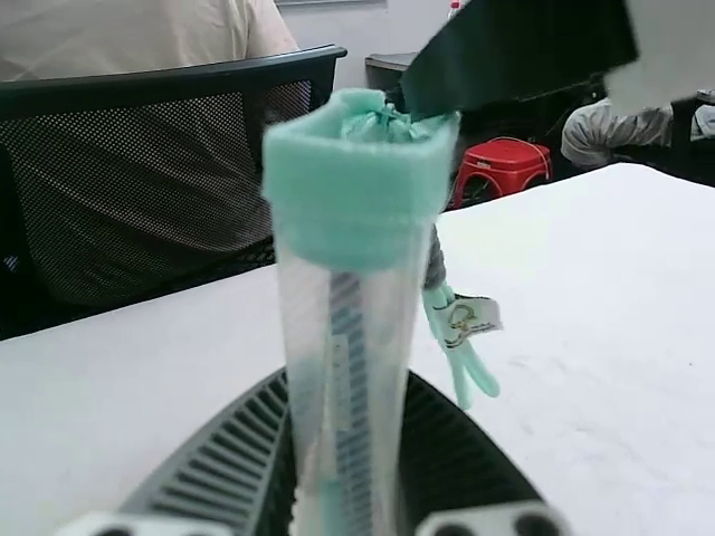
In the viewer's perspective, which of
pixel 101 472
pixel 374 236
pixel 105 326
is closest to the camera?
pixel 374 236

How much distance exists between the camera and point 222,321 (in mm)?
402

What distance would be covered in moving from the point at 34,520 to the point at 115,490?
0.141 ft

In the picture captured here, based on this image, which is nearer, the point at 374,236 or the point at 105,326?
the point at 374,236

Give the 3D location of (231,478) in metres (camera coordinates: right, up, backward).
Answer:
(-0.023, -0.037, -0.089)

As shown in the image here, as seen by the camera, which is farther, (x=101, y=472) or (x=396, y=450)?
(x=101, y=472)

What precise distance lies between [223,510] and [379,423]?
0.034 m

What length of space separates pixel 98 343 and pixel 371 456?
0.365m

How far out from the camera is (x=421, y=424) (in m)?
0.108

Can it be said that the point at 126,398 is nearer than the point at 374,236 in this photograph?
No

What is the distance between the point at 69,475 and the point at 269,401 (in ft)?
0.830

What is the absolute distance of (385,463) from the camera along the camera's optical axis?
0.350ft

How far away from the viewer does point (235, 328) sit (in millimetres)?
391

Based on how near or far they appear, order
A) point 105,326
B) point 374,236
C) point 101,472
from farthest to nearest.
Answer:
point 105,326, point 101,472, point 374,236

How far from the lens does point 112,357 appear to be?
15.13 inches

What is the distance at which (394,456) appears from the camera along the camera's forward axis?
10.6cm

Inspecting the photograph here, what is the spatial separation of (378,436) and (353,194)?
5.3cm

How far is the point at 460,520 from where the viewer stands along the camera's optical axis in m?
0.080

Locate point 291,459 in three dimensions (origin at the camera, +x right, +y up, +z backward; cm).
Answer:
(-1.4, -4.0, -10.4)

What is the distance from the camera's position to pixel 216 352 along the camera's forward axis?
0.370 m

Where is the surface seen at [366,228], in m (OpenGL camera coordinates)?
(0.001, 0.006, -0.082)

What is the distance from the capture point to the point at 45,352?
15.87 inches
